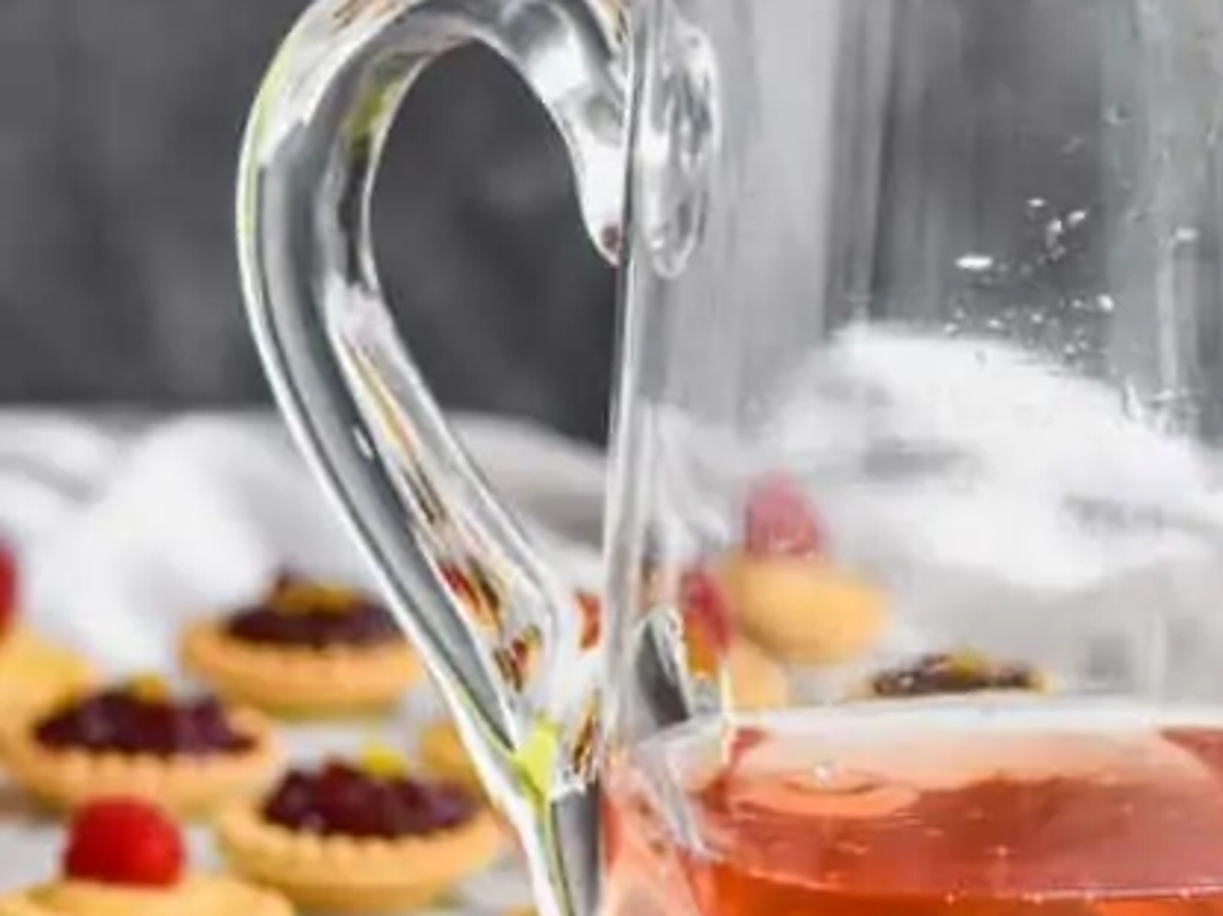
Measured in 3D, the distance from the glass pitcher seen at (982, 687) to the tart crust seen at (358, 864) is 0.37 meters.
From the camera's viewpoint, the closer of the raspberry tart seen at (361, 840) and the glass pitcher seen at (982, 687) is the glass pitcher.
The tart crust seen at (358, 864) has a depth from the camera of 1.31 meters.
